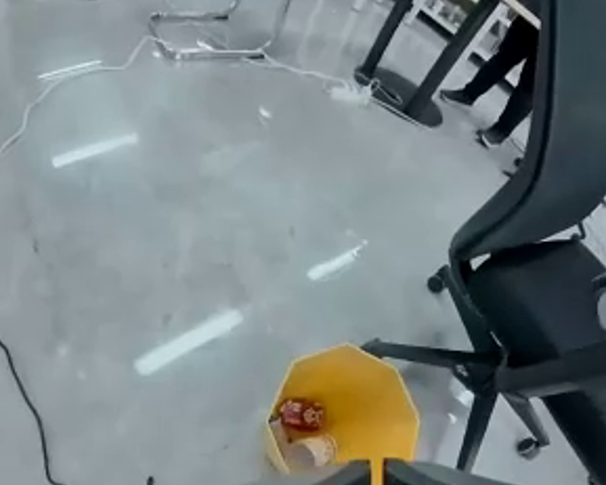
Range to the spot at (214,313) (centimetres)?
The spot at (214,313) sits about 72.9cm away.
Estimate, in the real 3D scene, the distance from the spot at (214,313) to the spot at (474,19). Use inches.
Straight line: 63.2in.
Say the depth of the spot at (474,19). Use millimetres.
About 1214mm.
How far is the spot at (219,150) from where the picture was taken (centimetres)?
Somewhere near 104.4cm.
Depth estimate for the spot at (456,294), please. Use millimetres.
About 828mm from the camera.
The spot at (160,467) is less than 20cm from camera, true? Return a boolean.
false
